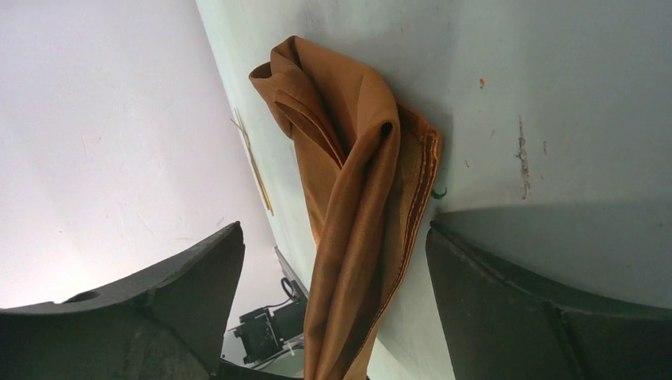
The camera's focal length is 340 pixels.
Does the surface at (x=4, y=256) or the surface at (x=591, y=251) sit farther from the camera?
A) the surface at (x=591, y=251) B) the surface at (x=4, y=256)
B) the surface at (x=4, y=256)
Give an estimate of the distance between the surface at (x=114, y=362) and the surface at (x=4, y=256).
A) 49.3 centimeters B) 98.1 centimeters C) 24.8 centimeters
B) 98.1 centimeters
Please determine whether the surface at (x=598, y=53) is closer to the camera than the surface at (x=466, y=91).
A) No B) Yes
B) Yes
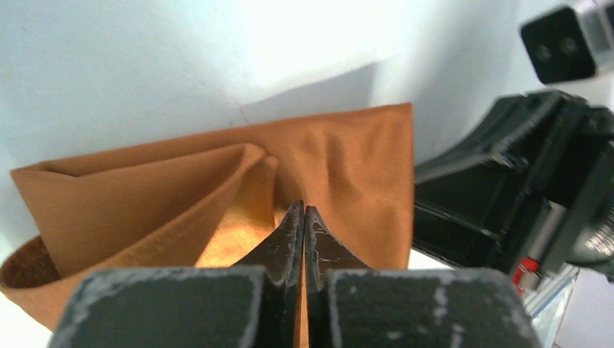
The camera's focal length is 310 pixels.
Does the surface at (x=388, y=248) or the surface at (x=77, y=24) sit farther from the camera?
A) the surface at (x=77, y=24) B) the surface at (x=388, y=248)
B) the surface at (x=388, y=248)
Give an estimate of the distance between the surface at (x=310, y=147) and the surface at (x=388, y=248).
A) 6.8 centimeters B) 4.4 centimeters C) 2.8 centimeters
A) 6.8 centimeters
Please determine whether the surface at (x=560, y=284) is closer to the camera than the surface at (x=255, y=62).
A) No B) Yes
A) No
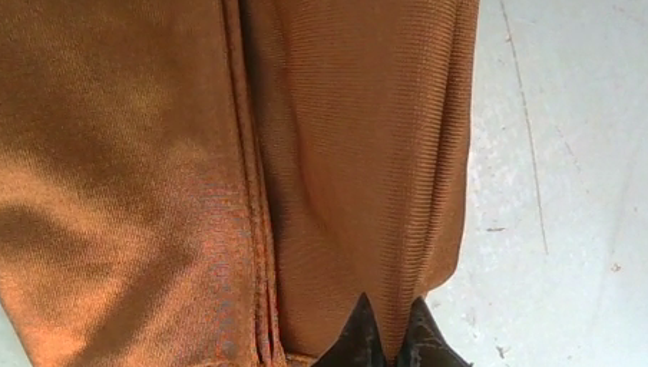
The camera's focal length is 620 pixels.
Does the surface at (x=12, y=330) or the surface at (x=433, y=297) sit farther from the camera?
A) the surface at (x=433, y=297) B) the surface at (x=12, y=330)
A) the surface at (x=433, y=297)
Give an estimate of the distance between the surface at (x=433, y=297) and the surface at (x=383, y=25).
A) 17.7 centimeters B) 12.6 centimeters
B) 12.6 centimeters
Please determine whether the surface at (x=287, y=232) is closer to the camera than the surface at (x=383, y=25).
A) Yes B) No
B) No
